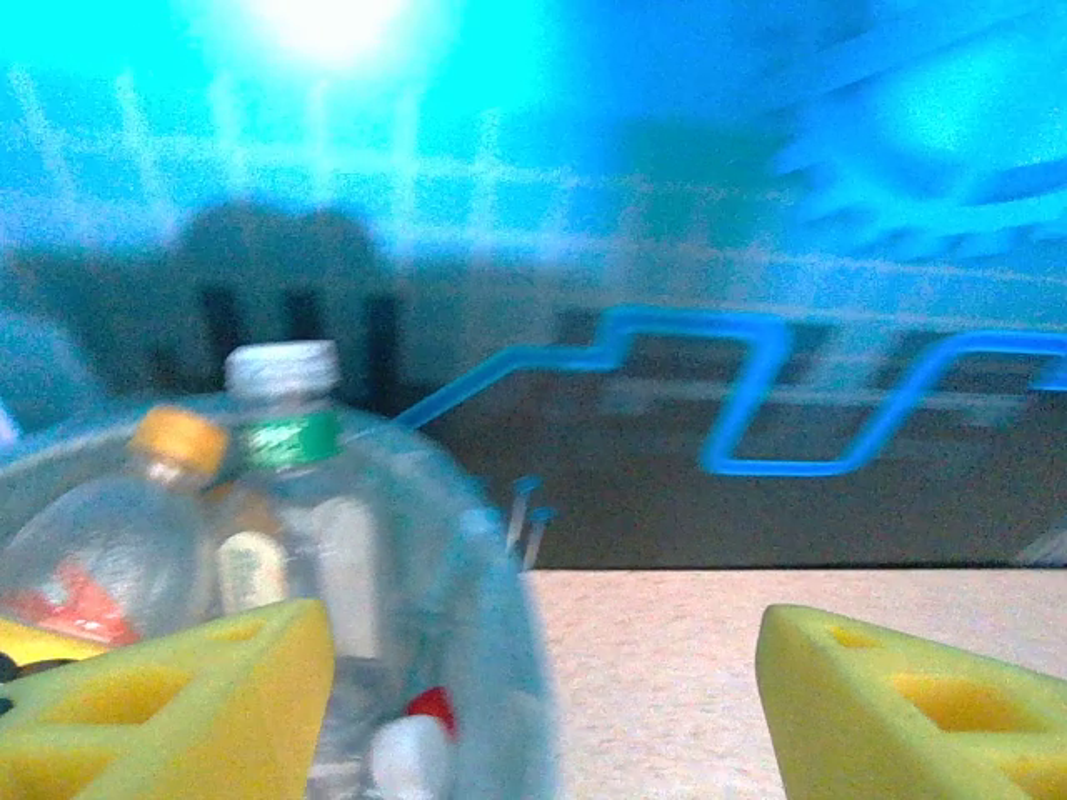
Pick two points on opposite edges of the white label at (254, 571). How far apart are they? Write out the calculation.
True size ≈ 2.5 cm
Edges: (218, 575), (283, 568)
Size in pixels = √((283 - 218)² + (575 - 568)²) = 65 px
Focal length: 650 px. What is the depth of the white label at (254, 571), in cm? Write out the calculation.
Depth = focal length × true size / size in pixels = 650 × 2.5 / 65 = 25.0 cm
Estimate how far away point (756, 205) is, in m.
0.329
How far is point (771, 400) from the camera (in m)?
0.439
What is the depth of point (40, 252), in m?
0.312
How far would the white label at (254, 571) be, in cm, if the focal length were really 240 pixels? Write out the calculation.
Depth = focal length × true size / size in pixels = 240 × 2.5 / 65 = 9.2 cm
